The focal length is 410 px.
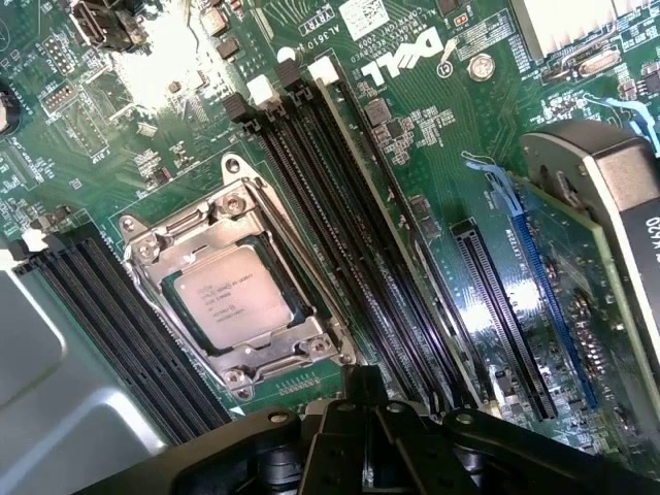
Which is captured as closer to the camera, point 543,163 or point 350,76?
point 543,163

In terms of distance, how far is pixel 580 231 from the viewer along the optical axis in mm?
83

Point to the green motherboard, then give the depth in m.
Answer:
(433,124), 0.140 m

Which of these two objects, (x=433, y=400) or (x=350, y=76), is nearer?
(x=350, y=76)

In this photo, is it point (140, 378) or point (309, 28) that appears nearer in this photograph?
point (309, 28)

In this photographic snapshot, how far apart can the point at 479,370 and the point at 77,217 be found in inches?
7.34

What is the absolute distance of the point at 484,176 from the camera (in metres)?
0.144

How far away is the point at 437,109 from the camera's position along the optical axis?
138 mm

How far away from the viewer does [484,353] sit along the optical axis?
0.552 ft

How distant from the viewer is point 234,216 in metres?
0.160

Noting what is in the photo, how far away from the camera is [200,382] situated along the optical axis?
0.200m

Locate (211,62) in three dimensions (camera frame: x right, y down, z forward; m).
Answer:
(-0.042, -0.068, 0.144)

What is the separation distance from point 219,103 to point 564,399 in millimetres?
185

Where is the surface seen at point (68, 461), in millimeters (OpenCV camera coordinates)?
(-116, 93, 179)

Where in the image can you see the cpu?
(234, 297)

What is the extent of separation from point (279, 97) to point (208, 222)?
0.058m

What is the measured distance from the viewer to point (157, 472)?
7.9 cm

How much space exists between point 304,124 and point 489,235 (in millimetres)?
79

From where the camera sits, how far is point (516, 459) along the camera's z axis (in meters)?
0.085
